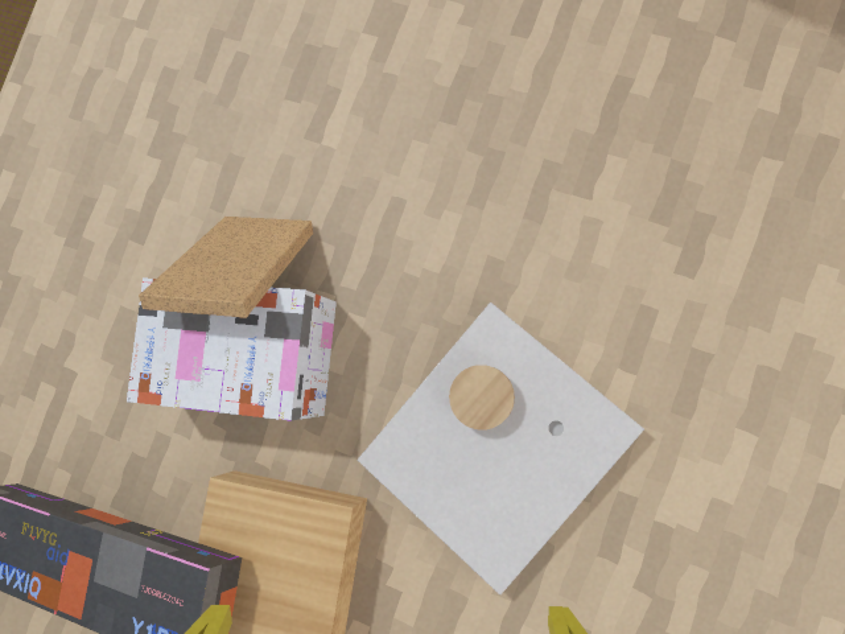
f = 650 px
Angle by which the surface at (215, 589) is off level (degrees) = 79 degrees
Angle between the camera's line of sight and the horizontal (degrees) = 78 degrees
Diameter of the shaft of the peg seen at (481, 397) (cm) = 3 centimeters
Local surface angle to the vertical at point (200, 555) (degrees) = 0 degrees
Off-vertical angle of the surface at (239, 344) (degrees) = 90 degrees
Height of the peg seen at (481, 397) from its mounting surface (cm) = 1 centimeter
